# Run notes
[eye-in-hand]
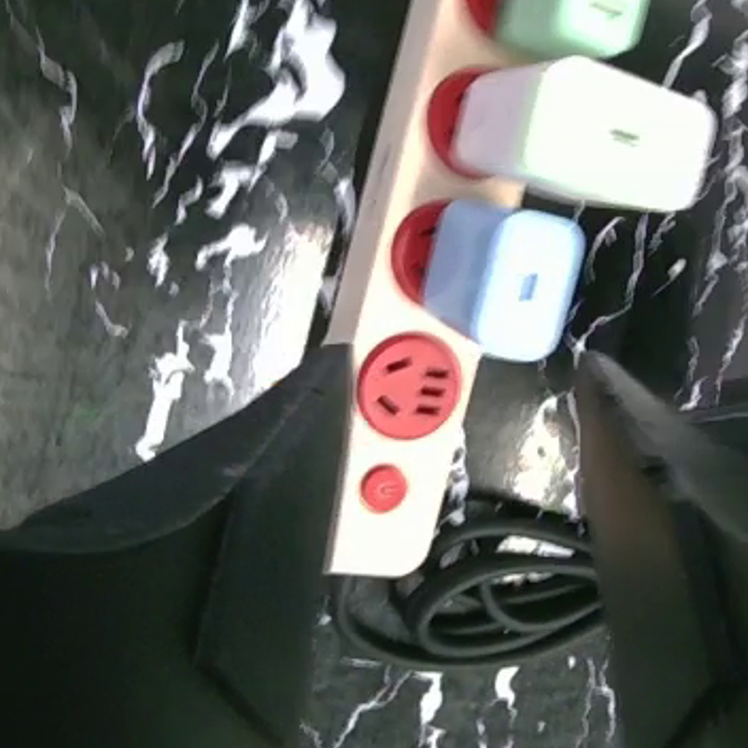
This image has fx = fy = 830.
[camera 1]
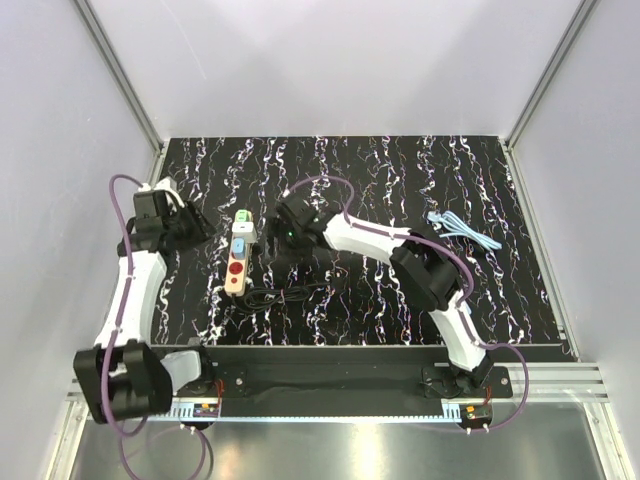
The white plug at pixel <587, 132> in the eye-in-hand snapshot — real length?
7 cm
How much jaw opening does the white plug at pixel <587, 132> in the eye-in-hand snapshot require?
4 cm
